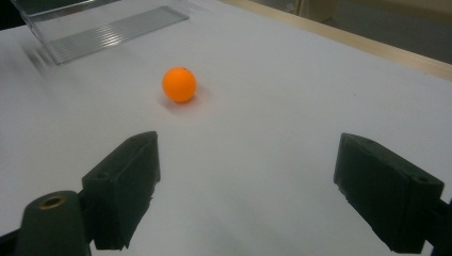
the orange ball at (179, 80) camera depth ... 26.0 centimeters.
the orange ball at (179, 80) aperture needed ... 3.8 centimeters.
